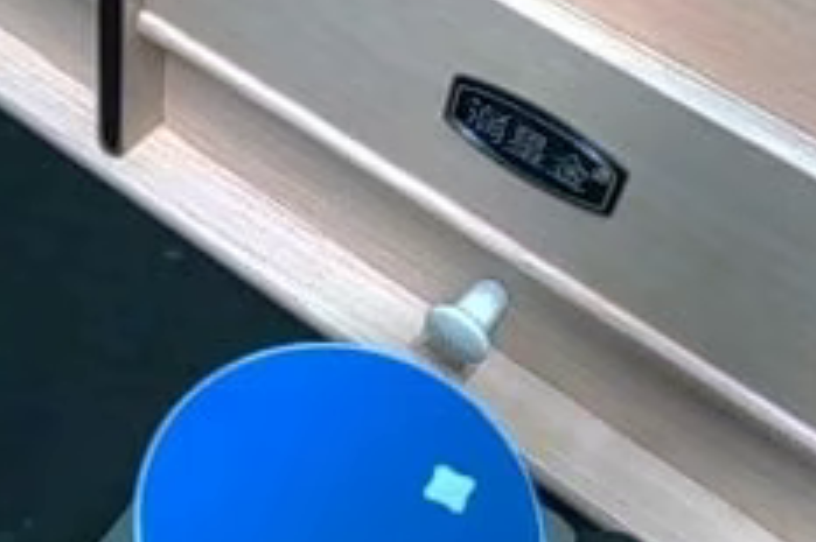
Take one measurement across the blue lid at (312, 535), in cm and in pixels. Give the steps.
Actual size ≈ 5.2 cm
Opposite edges: (138, 535), (541, 535)
Size in the image = 541 − 138 = 403 px
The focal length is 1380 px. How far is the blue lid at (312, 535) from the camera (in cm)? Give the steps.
Distance = focal length × actual size / size in the image = 1380 × 5.2 / 403 = 17.8 cm
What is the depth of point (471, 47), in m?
0.204
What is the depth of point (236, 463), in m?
0.185
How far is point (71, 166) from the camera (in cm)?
28.3
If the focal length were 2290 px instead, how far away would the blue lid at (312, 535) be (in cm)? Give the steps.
Distance = focal length × actual size / size in the image = 2290 × 5.2 / 403 = 29.5 cm
